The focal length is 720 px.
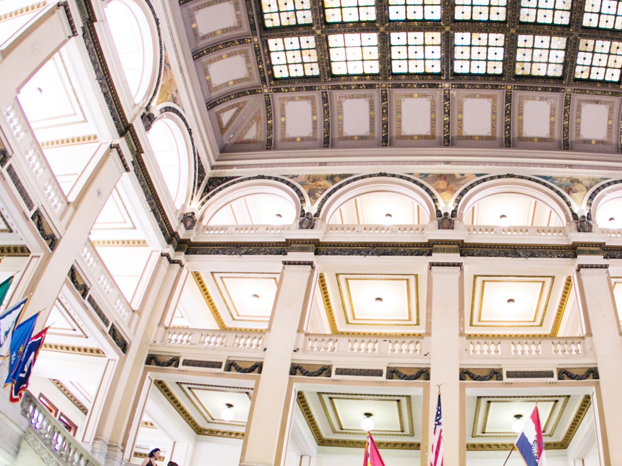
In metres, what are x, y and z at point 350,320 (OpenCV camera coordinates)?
(1.35, 2.93, 23.82)

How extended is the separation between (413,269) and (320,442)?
6.39 meters

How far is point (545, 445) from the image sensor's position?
21365 millimetres

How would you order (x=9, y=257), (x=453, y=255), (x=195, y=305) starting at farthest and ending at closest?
(x=195, y=305) > (x=453, y=255) > (x=9, y=257)

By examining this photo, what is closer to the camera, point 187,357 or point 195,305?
point 187,357

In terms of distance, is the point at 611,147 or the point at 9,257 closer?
the point at 9,257

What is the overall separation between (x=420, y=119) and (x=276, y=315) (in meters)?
8.51

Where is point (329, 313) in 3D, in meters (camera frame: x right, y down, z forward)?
(0.65, 2.62, 23.20)

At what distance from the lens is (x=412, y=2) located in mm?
22212

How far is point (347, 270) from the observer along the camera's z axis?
21.3 metres

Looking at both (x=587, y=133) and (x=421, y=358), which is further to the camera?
(x=587, y=133)

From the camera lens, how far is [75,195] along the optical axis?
1812 centimetres

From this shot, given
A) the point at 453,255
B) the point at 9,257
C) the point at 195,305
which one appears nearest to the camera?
the point at 9,257

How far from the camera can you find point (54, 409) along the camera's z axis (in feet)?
76.0

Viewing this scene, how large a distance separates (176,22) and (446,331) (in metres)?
11.8

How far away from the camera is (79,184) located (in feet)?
60.5

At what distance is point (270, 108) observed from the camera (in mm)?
24439

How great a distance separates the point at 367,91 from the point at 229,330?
9.26 meters

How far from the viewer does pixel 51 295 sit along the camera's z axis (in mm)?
16557

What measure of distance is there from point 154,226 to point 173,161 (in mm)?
2591

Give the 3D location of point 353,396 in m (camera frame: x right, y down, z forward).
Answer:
(1.20, 4.53, 19.74)

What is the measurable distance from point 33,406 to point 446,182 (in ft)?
43.1

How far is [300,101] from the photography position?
2416 centimetres
